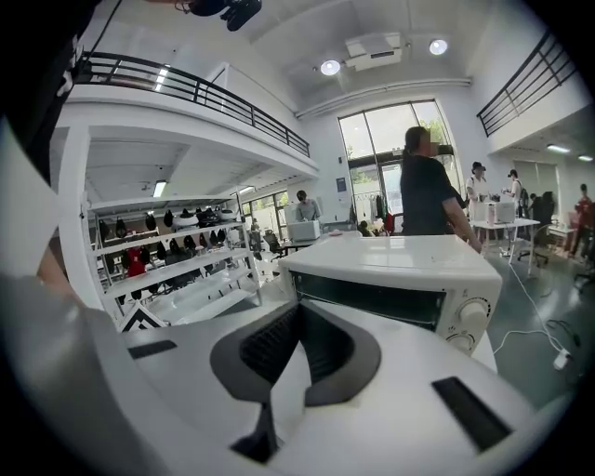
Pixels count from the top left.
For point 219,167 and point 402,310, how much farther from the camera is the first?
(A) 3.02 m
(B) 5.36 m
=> A
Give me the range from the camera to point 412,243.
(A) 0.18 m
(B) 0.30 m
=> B
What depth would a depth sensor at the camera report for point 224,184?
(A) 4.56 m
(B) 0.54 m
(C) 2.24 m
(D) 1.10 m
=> A
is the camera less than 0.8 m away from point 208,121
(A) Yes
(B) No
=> B
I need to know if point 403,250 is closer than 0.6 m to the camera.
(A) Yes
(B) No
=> A
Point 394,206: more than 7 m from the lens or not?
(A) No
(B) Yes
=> A
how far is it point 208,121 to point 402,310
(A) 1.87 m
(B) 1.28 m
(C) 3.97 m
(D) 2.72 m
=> D
